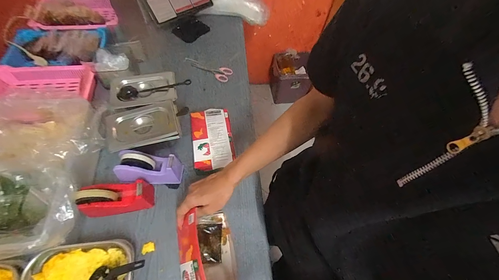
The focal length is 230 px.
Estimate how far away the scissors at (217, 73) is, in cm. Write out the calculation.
Edges: (185, 59), (233, 72)
True span across the line of sight ~ 18.5 cm
Apparent span = sqrt((233 - 185)**2 + (72 - 59)**2) = 50 px
Distance from the camera = focal length * true span / apparent span = 230 * 18.5 / 50 = 85.1 cm
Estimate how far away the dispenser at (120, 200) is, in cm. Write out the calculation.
Edges: (76, 203), (155, 193)
True span across the line of sight ~ 19.5 cm
Apparent span = sqrt((155 - 76)**2 + (203 - 193)**2) = 80 px
Distance from the camera = focal length * true span / apparent span = 230 * 19.5 / 80 = 56.1 cm
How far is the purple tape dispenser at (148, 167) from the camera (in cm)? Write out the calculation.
Edges: (114, 167), (183, 172)
True span across the line of sight ~ 18.3 cm
Apparent span = sqrt((183 - 114)**2 + (172 - 167)**2) = 69 px
Distance from the camera = focal length * true span / apparent span = 230 * 18.3 / 69 = 61.0 cm
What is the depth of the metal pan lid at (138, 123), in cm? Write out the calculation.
Edges: (105, 135), (178, 118)
True span across the line of sight ~ 19.8 cm
Apparent span = sqrt((178 - 105)**2 + (135 - 118)**2) = 75 px
Distance from the camera = focal length * true span / apparent span = 230 * 19.8 / 75 = 60.7 cm
